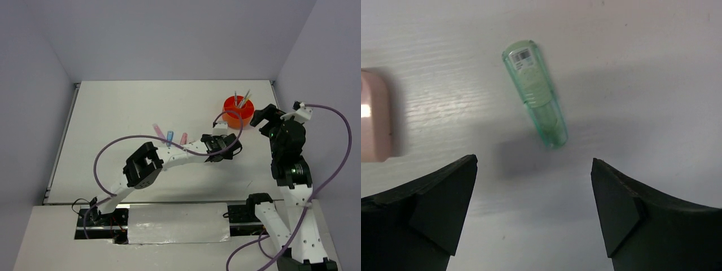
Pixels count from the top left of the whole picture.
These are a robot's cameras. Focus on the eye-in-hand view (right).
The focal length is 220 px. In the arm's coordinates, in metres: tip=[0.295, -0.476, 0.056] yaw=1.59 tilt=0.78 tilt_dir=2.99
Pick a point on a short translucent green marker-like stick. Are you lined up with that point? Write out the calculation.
Short translucent green marker-like stick: pixel (535, 93)
Where the gripper would land if it went straight down: (527, 153)
Offset right in the picture ≈ 0.005 m
Offset up in the picture ≈ 0.048 m
Picture right, in the arm's axes = (cos(yaw), sin(yaw)) = (cos(1.59), sin(1.59)) = (-0.019, 1.000)
Picture up, in the arm's axes = (-sin(yaw), cos(yaw)) = (-1.000, -0.019)
Move = offset right * picture right + offset up * picture up = 0.005 * (-0.019, 1.000) + 0.048 * (-1.000, -0.019) = (-0.048, 0.004) m
New position = tip + move = (0.295, -0.476) + (-0.048, 0.004) = (0.247, -0.472) m
Distance to move = sqrt((-0.048)^2 + 0.004^2) = 0.048 m
Lined up (within 0.02 m)? 0.048 >= 0.02, so no
